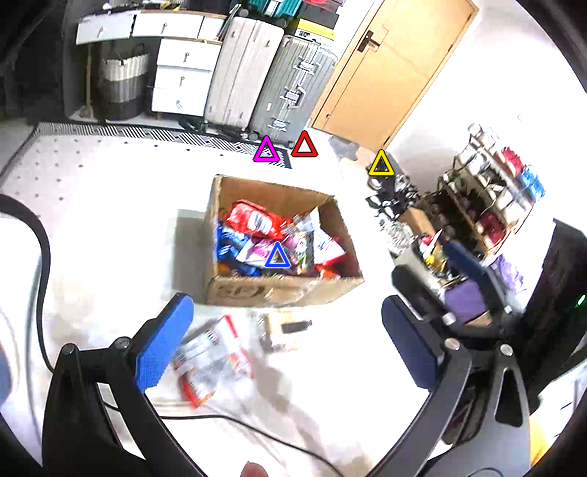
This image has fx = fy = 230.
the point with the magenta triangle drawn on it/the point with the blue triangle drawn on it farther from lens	The point with the magenta triangle drawn on it.
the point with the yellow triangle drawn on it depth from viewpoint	218.8 centimetres.
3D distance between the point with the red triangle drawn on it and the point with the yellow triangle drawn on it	91.9 centimetres.
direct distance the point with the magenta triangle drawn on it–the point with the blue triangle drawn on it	142.5 centimetres.
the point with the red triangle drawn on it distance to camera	186.7 centimetres.
